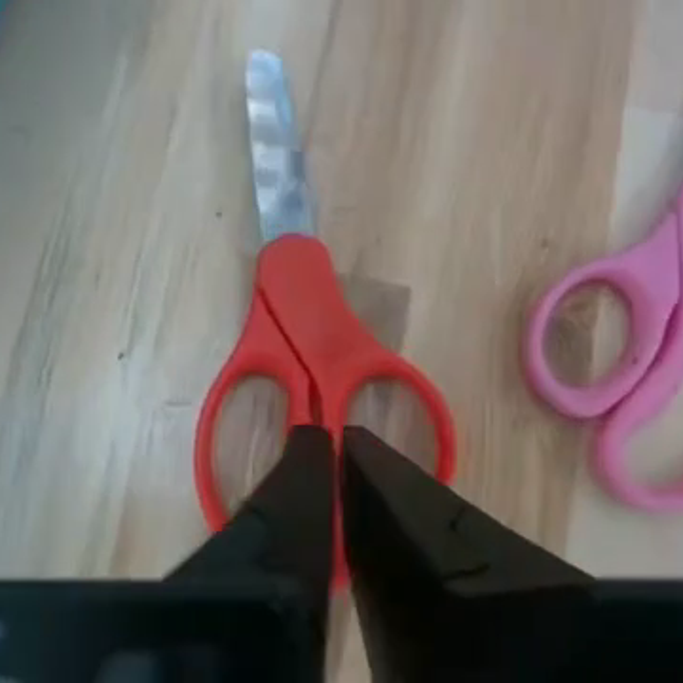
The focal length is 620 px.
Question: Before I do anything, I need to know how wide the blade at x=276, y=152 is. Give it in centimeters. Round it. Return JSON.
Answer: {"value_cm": 1}

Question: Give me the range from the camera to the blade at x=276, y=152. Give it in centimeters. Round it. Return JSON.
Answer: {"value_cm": 14}

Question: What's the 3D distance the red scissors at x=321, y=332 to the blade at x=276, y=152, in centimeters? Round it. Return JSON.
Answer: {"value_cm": 4}

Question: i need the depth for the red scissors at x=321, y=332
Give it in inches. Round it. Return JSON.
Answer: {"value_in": 5}

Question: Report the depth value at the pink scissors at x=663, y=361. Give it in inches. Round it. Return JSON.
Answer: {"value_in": 5}

